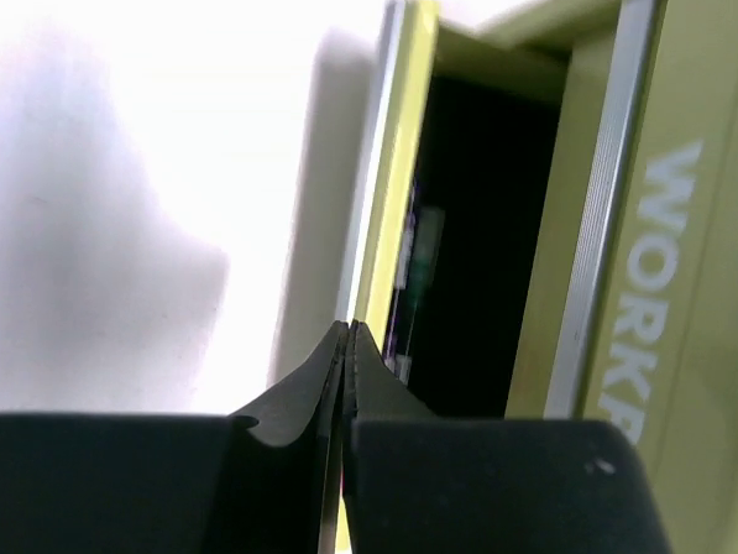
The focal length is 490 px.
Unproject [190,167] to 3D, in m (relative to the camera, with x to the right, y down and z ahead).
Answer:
(-0.090, -0.055, 0.245)

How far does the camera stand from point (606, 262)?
16.7 centimetres

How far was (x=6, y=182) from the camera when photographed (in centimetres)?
21.8

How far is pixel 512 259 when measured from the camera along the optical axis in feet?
0.940

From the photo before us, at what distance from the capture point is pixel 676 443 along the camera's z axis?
0.443ft

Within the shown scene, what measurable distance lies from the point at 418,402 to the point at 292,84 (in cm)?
21.7

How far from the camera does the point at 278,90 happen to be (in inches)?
9.98

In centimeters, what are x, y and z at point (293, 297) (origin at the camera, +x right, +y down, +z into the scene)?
(-4.3, 1.2, 27.4)

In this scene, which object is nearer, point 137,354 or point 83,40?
point 83,40

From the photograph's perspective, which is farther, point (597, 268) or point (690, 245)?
point (597, 268)

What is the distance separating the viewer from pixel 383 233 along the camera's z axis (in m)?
0.201

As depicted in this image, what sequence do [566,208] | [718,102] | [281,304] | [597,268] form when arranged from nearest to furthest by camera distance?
[718,102] < [597,268] < [566,208] < [281,304]

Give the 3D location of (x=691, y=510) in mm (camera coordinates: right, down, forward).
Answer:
(88, 63, 130)

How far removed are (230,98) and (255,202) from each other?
0.054 metres

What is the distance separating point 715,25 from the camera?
13.7 centimetres

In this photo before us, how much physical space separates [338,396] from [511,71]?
0.212 m

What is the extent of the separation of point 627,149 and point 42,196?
0.248 meters

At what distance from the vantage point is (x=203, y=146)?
0.245 metres

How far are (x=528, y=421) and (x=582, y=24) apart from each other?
0.210 meters

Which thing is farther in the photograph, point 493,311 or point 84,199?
point 493,311

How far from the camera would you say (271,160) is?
0.846ft

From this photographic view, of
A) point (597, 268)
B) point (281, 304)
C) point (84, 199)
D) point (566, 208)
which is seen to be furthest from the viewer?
point (281, 304)

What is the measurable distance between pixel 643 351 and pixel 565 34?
0.139 meters
